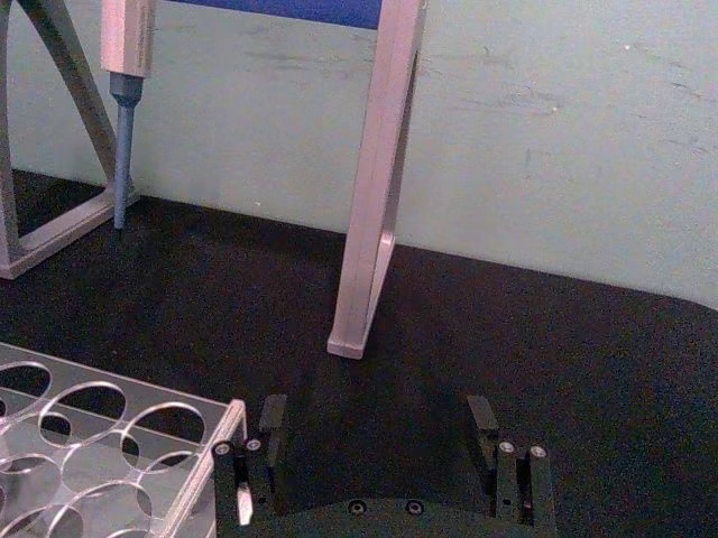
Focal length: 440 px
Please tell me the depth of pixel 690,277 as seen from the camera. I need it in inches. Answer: About 17.0 inches.
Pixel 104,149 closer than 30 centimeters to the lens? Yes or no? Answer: No.
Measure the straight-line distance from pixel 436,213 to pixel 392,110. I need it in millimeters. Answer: About 199 millimeters.
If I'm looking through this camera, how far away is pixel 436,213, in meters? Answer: About 0.443 meters.
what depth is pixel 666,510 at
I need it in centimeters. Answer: About 24.3 centimeters.
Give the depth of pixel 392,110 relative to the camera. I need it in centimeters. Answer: About 25.7 centimeters.
